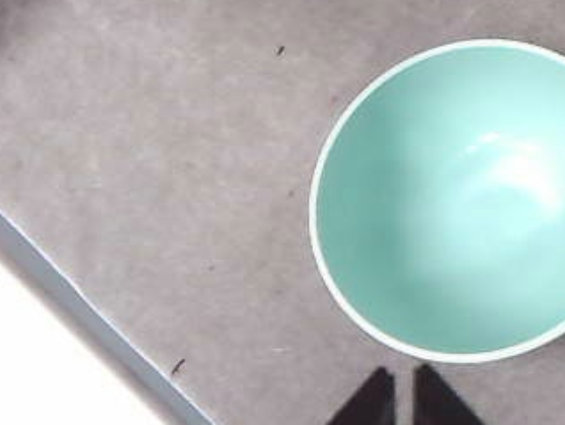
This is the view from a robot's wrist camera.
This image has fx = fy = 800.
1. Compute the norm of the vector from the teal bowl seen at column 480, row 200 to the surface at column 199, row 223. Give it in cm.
It comes to 13.6 centimeters.
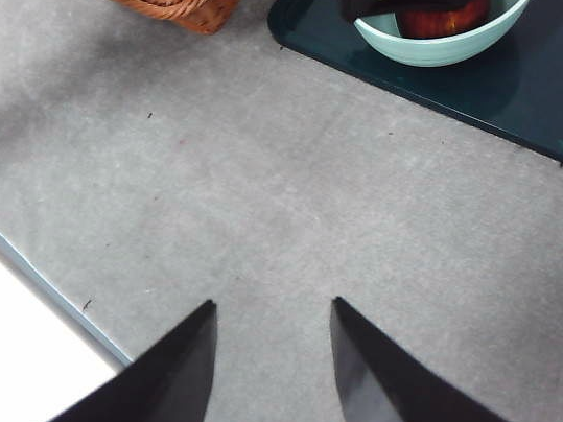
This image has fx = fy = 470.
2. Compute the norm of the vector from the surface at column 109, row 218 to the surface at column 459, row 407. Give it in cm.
It comes to 33.4 centimeters.
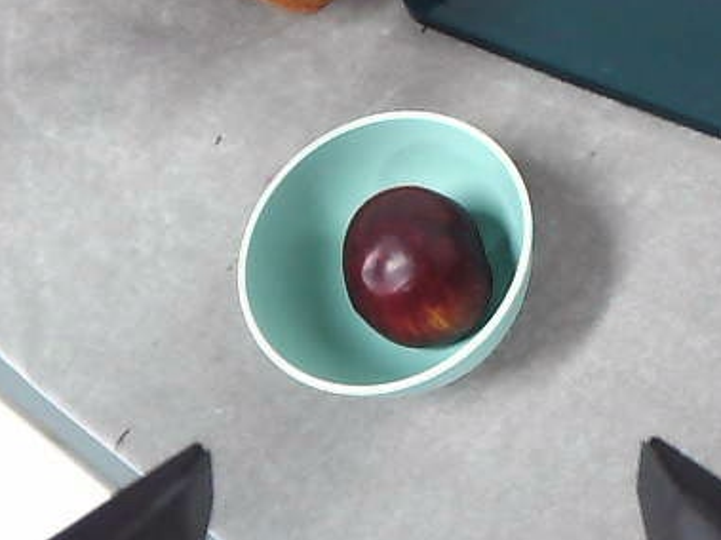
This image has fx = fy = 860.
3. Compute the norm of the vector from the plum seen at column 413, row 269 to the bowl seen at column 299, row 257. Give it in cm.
It comes to 7.7 centimeters.
